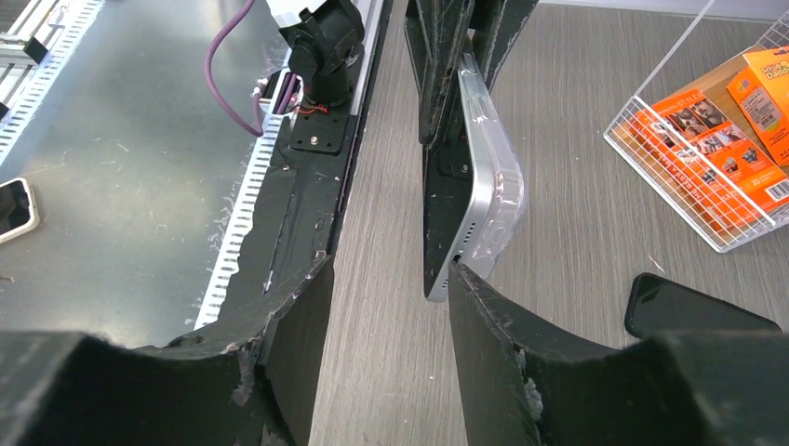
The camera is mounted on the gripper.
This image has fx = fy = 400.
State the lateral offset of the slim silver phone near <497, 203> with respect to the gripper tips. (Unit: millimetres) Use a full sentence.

Centering the tool tip on the slim silver phone near <497, 203> calls for a sideways translation of 37 millimetres right.

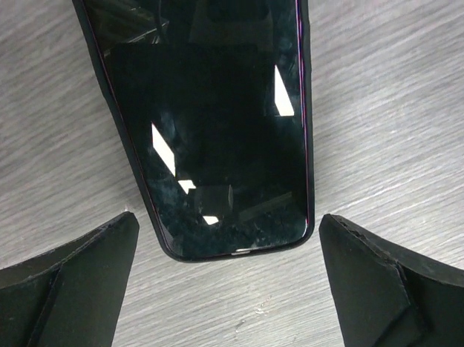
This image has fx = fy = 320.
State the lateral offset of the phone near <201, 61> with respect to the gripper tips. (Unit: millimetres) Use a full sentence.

Centering the tool tip on the phone near <201, 61> calls for a sideways translation of 10 millimetres left.

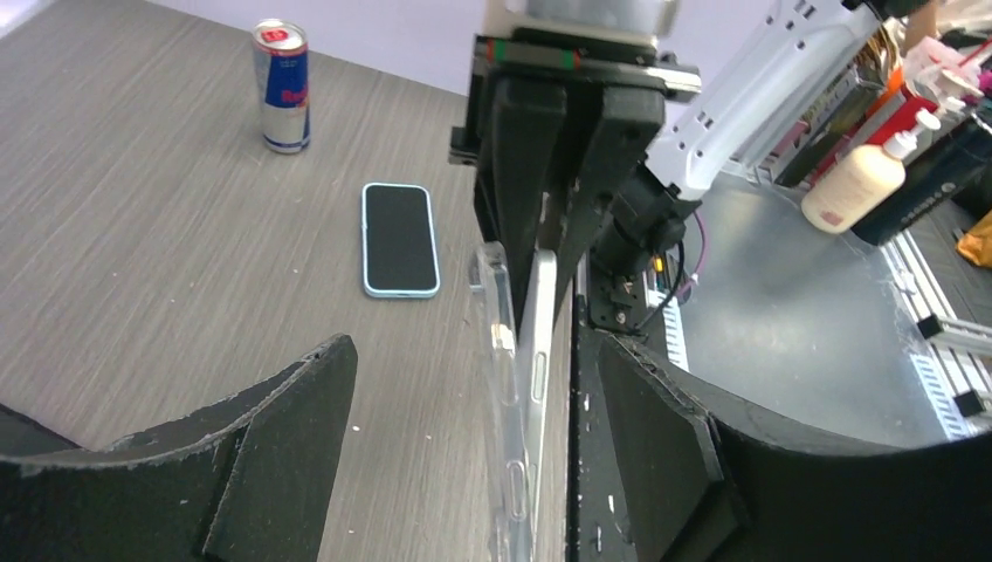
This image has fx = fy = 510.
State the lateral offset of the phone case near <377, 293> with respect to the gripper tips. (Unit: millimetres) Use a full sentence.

Centering the tool tip on the phone case near <377, 293> calls for a sideways translation of 114 millimetres left.

